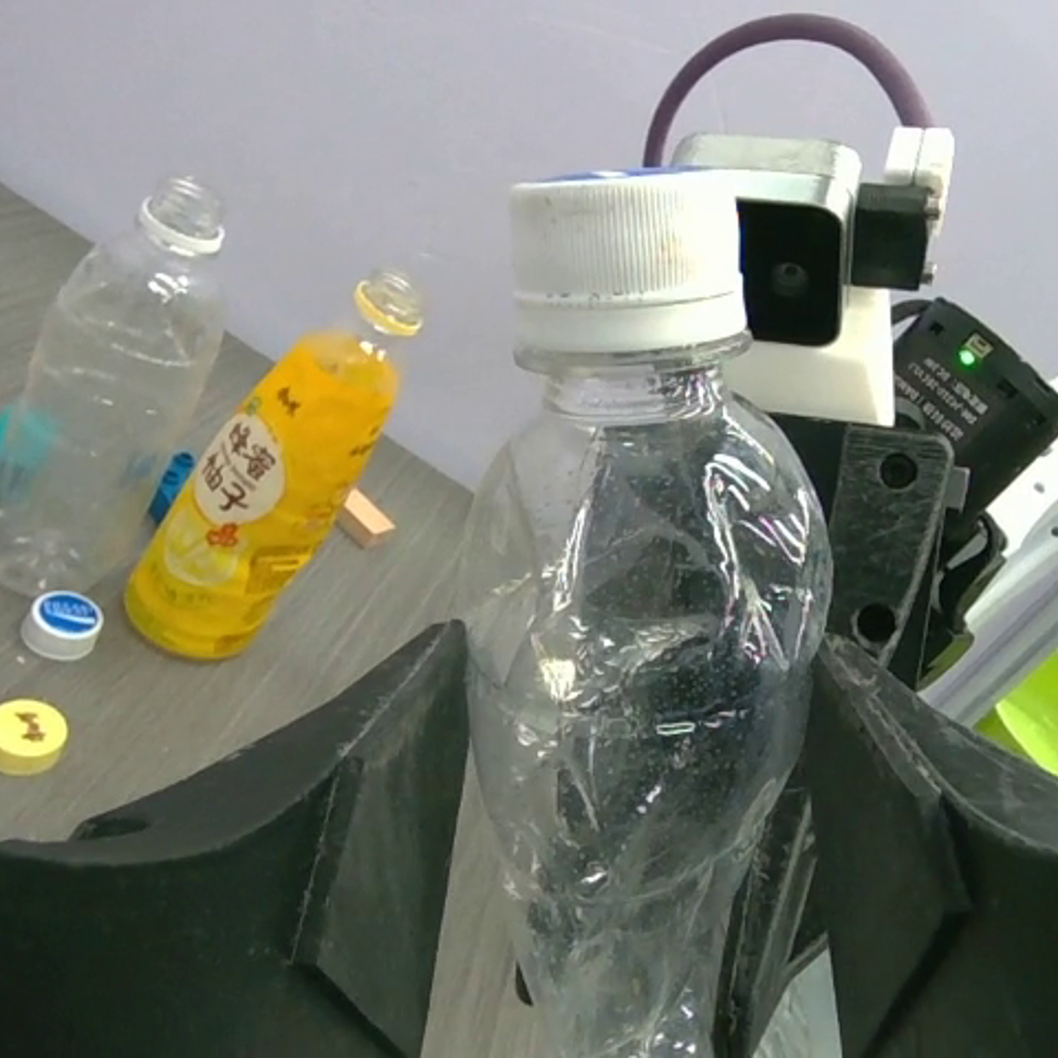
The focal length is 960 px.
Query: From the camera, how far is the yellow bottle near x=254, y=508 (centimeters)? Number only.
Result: 42.6
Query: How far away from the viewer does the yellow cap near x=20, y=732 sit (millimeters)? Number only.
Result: 379
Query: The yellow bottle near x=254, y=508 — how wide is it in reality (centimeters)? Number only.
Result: 6.1
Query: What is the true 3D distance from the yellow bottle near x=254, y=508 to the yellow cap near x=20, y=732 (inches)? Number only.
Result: 5.0
